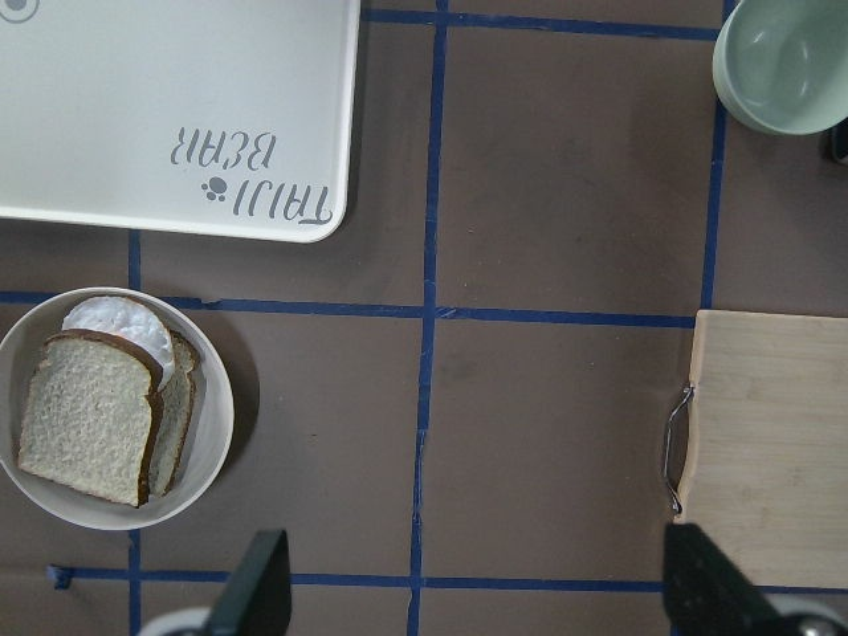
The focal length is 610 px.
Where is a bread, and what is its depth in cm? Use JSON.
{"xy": [93, 416], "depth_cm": 47.8}
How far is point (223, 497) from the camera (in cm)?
52.5
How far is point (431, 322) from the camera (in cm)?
51.5
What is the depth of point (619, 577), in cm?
54.1
